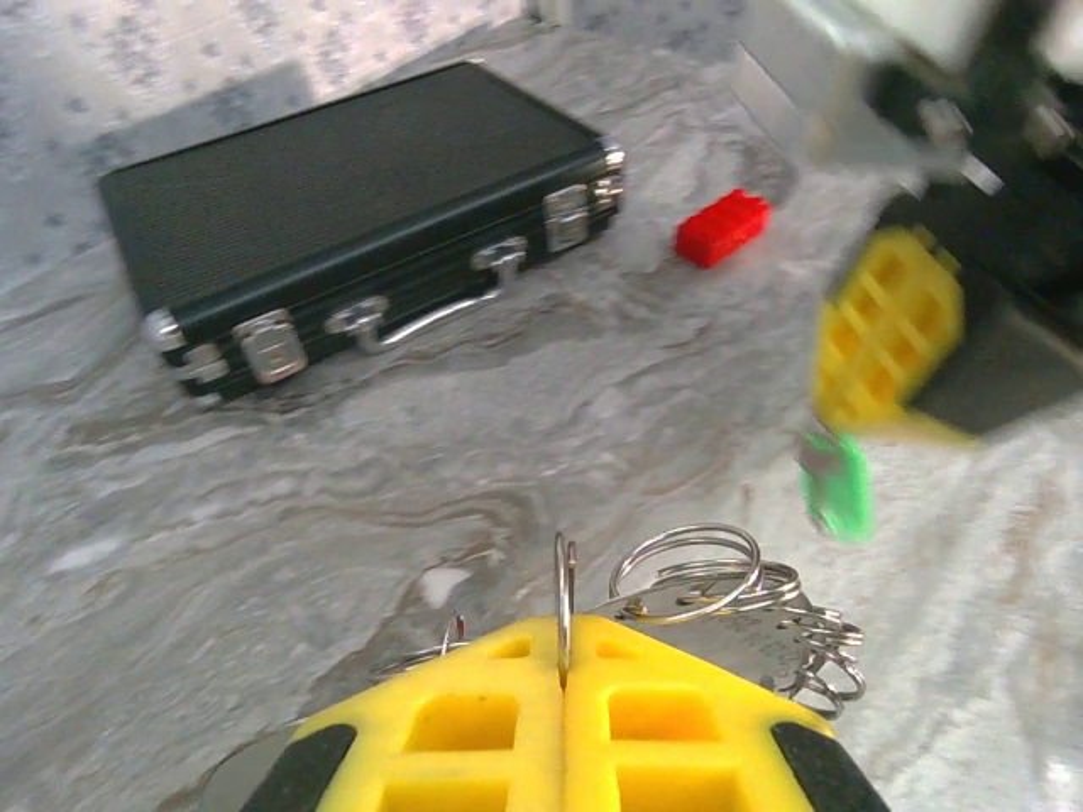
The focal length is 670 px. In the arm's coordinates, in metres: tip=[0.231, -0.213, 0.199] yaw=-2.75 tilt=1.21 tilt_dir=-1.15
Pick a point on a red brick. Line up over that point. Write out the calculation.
Red brick: at (721, 224)
Spot straight below the gripper: below the image
Error right in the image ≈ 0.098 m
Error up in the image ≈ 0.351 m
Image right, in the arm's axes = (cos(yaw), sin(yaw)) = (cos(-2.75), sin(-2.75)) = (-0.924, -0.382)
Image up, in the arm's axes = (-sin(yaw), cos(yaw)) = (0.382, -0.924)
Move = error right × image right + error up × image up = 0.098 × (-0.924, -0.382) + 0.351 × (0.382, -0.924) = (0.044, -0.362) m
Target = tip + move = (0.231, -0.213) + (0.044, -0.362) = (0.275, -0.575) m
Distance to move = √(0.044² + (-0.362)²) = 0.365 m
Lined up to begin with (within 0.02 m)? 0.365 ≥ 0.02, so no
